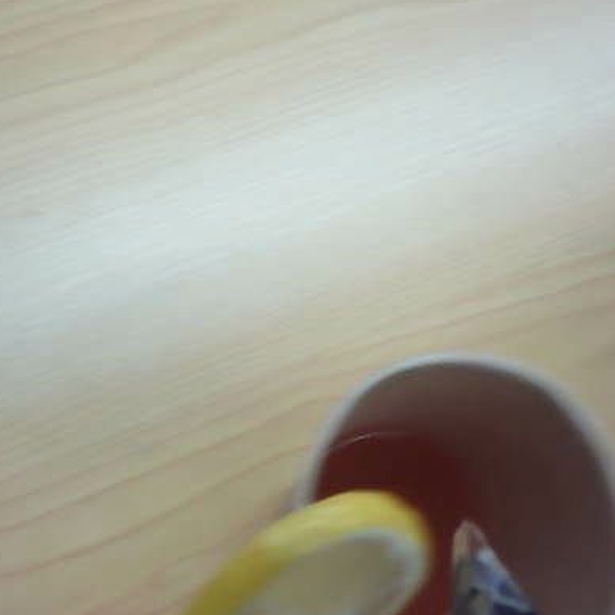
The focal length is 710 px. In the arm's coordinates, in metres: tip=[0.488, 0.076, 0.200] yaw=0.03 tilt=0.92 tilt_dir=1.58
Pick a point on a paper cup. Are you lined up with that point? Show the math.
Paper cup: at (582, 491)
Where the gripper would land, going straight down: (182, 588)
Gap right in the image ≈ 0.089 m
Gap up in the image ≈ 0.023 m
Image right, in the arm's axes = (cos(yaw), sin(yaw)) = (cos(0.03), sin(0.03)) = (1.000, 0.030)
Image up, in the arm's axes = (-sin(yaw), cos(yaw)) = (-0.030, 1.000)
Move = gap right × image right + gap up × image up = 0.089 × (1.000, 0.030) + 0.023 × (-0.030, 1.000) = (0.088, 0.026) m
Target = tip + move = (0.488, 0.076) + (0.088, 0.026) = (0.576, 0.102) m
Length of the move = √(0.088² + 0.026²) = 0.092 m
Lined up (within 0.02 m)? 0.092 ≥ 0.02, so no
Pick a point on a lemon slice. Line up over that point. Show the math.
Lemon slice: at (308, 584)
Where the gripper would land, going straight down: (182, 588)
Gap right in the image ≈ 0.023 m
Gap up in the image ≈ 0.001 m
Image right, in the arm's axes = (cos(yaw), sin(yaw)) = (cos(0.03), sin(0.03)) = (1.000, 0.030)
Image up, in the arm's axes = (-sin(yaw), cos(yaw)) = (-0.030, 1.000)
Move = gap right × image right + gap up × image up = 0.023 × (1.000, 0.030) + 0.001 × (-0.030, 1.000) = (0.023, 0.002) m
Target = tip + move = (0.488, 0.076) + (0.023, 0.002) = (0.511, 0.078) m
Length of the move = √(0.023² + 0.002²) = 0.023 m
Lined up before moving (within 0.02 m)? 0.023 ≥ 0.02, so no
